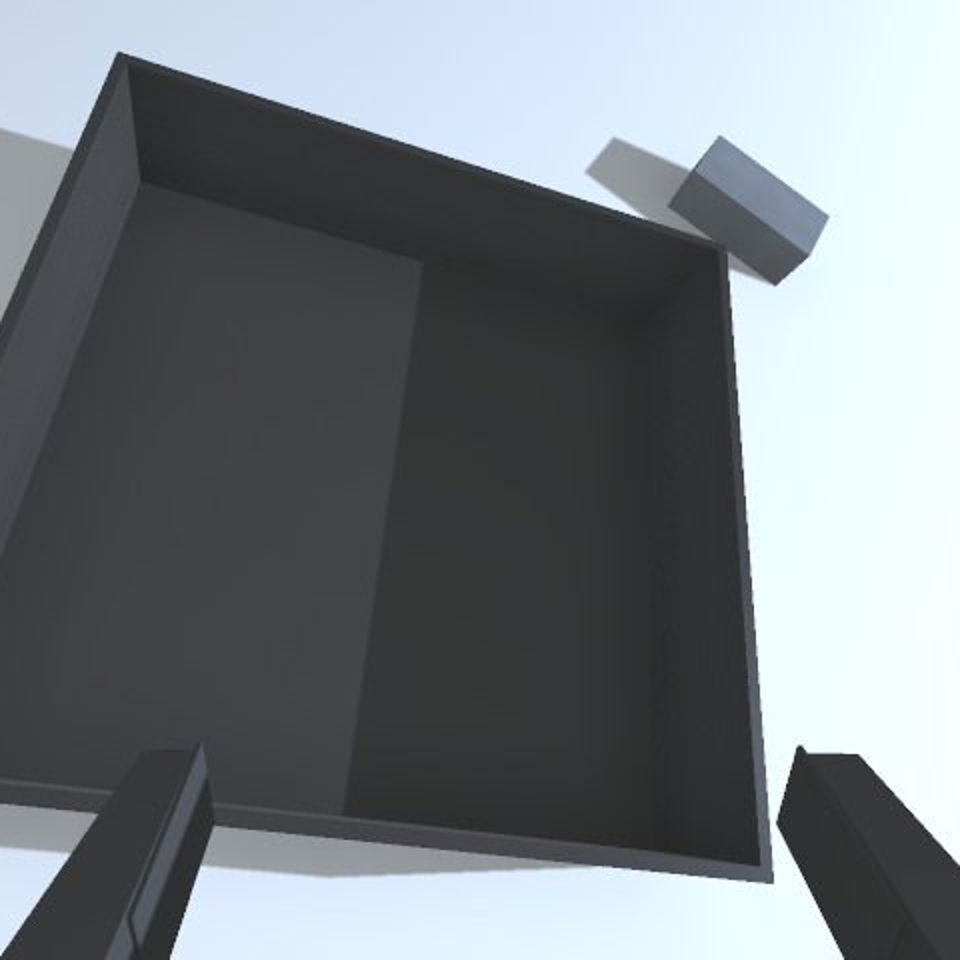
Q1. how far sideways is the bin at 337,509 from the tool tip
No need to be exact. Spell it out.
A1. Five centimetres left.

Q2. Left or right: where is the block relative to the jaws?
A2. Right.

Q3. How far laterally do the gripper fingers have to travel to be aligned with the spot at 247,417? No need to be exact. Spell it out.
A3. Nine centimetres left.

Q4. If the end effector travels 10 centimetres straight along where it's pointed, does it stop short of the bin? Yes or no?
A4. Yes.

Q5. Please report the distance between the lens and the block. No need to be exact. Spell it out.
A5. Forty-two centimetres.

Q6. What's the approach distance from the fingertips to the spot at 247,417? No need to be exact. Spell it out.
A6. Twenty-two centimetres.

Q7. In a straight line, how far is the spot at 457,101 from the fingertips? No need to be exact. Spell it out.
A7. Forty-two centimetres.

